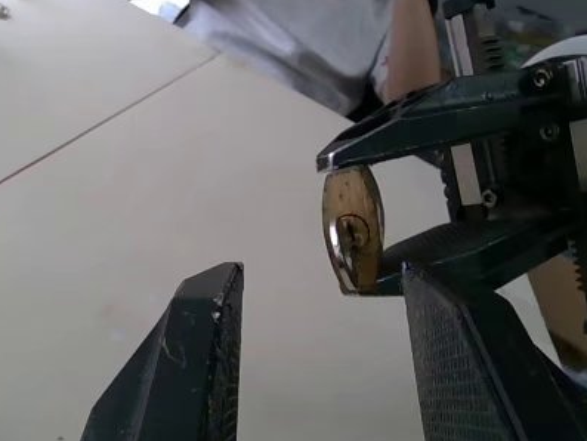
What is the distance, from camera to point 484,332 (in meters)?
0.073

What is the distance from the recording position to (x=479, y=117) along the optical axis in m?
0.136

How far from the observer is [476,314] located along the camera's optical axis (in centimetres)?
7.7

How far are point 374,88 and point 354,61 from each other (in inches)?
2.64

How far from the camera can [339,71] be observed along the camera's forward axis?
3.296ft

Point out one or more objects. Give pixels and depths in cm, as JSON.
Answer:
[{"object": "padlock", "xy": [352, 230], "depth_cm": 11.7}]

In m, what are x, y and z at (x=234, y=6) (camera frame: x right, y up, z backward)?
(-0.100, 0.358, -0.982)

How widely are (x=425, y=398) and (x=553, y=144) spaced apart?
0.091 meters

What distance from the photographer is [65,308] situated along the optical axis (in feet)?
0.827

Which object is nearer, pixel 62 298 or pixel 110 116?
pixel 62 298

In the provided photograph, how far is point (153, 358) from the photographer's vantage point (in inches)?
2.77

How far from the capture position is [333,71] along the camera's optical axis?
100.5 cm

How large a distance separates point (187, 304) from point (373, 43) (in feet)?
3.324

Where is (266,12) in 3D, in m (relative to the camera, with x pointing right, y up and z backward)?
(-0.045, 0.346, -0.980)

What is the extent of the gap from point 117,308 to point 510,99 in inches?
7.67

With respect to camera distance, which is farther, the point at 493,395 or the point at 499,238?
the point at 499,238

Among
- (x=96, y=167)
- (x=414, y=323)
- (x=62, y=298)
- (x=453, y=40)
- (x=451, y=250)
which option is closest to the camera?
(x=414, y=323)

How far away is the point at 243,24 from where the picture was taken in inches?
38.58
